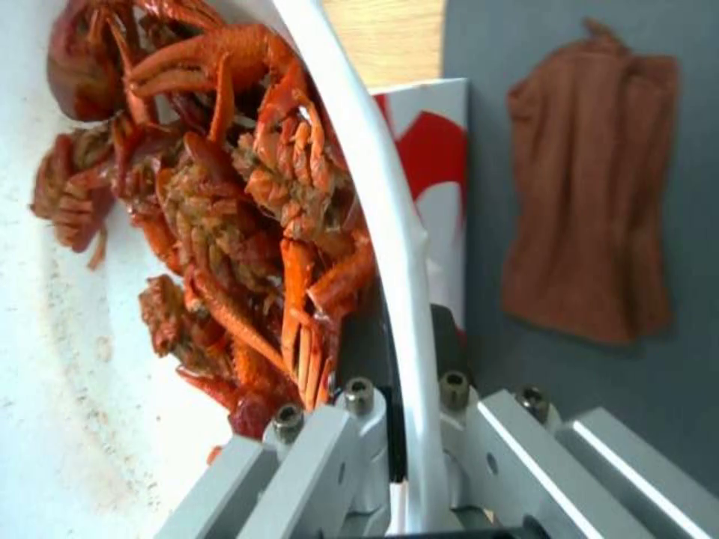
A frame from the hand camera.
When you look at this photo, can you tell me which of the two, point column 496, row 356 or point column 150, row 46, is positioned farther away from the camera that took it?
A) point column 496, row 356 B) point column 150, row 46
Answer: A) point column 496, row 356
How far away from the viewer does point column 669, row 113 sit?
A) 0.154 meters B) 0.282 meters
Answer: B) 0.282 meters
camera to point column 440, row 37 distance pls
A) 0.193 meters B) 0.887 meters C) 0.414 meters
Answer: C) 0.414 meters
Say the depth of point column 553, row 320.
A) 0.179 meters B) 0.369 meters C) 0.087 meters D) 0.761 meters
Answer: B) 0.369 meters
